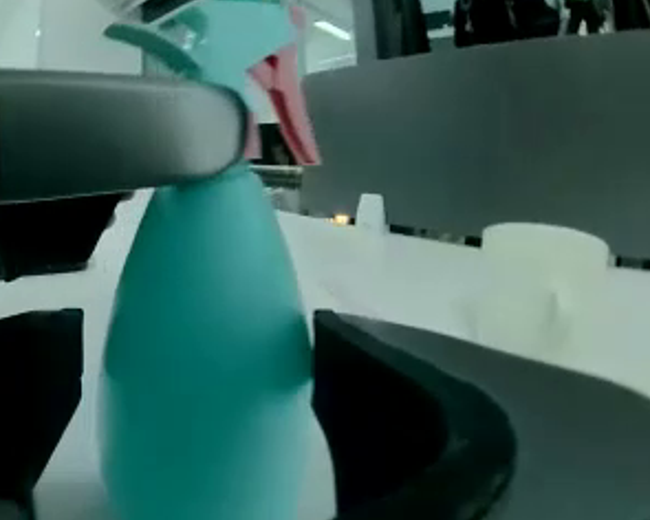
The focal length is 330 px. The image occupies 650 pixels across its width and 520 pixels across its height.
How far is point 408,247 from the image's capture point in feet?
1.512

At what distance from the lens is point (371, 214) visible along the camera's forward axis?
0.520 m

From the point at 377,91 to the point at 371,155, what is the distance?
9.3 cm

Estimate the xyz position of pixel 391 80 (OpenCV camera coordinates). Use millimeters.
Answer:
(107, -241, 444)

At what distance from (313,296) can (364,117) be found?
29.7 centimetres

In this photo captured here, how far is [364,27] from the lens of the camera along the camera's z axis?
2.552 ft

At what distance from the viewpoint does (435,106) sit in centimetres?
42.8

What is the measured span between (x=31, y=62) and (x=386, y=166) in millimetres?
1676

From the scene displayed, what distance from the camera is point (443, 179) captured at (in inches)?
17.95

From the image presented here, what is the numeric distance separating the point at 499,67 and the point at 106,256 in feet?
1.732

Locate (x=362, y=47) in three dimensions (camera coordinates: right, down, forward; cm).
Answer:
(13.5, -54.1, 80.0)

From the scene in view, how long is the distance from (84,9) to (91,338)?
183.3cm

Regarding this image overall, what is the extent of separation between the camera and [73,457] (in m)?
0.122

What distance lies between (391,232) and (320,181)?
0.138 m

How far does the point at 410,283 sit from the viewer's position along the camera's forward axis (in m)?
0.357

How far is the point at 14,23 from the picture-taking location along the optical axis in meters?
0.811

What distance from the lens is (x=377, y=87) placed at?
0.457m

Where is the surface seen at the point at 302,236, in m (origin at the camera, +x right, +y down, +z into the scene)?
(-0.031, -0.033, 0.500)
